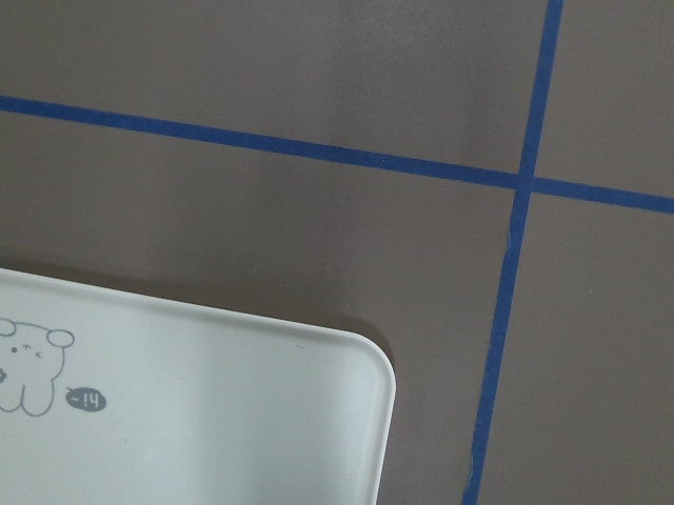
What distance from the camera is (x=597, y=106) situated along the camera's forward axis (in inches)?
12.25

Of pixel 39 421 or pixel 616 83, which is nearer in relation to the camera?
pixel 616 83

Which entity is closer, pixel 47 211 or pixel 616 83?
pixel 616 83

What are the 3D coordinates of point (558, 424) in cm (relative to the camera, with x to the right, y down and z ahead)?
(14.5, 11.4, 31.9)

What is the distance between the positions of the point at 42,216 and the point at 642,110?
403 millimetres

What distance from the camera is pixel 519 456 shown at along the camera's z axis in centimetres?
32.0

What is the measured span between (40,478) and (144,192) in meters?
0.21

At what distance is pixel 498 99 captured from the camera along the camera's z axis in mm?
314

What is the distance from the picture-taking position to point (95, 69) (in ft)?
1.07

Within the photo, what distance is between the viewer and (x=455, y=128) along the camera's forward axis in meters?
0.32

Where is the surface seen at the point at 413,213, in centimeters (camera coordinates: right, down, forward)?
(5.0, -2.5, 31.9)

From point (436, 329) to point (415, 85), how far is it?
0.16 meters

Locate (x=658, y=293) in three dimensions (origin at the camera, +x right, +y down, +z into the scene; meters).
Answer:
(0.208, 0.027, 0.313)

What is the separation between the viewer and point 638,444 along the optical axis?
31.6 centimetres

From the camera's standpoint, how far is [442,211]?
318 millimetres

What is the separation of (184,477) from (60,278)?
0.524ft

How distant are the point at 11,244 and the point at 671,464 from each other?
1.529 feet

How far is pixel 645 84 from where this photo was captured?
0.31 metres

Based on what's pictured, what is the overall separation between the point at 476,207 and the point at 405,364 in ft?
0.37

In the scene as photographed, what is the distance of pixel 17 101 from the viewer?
1.081 ft
